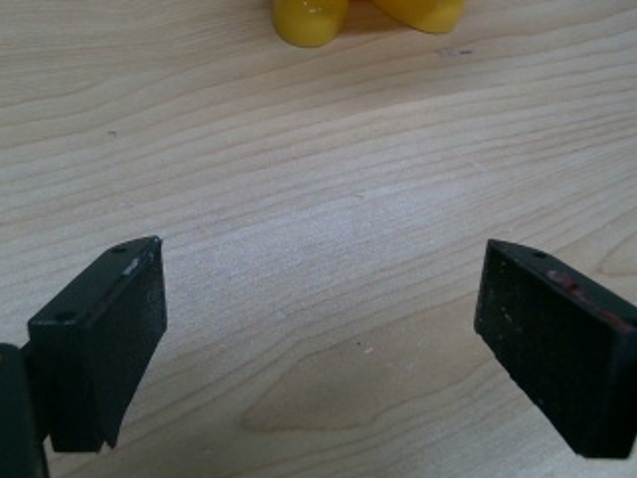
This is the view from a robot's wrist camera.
Q1. Please verify whether the lens is less than 7 inches from the spot at pixel (74, 234). True or false?
A1. true

Q2. Of the spot at pixel (546, 188) and the spot at pixel (367, 371), which has the smaller depth?
A2. the spot at pixel (367, 371)

Q3. Which object lies further away from the lens, the spot at pixel (287, 279) or the spot at pixel (289, 128)?
A3. the spot at pixel (289, 128)

Q4. How far into the scene is the spot at pixel (122, 78), counting from the camera?
A4. approximately 6.1 inches

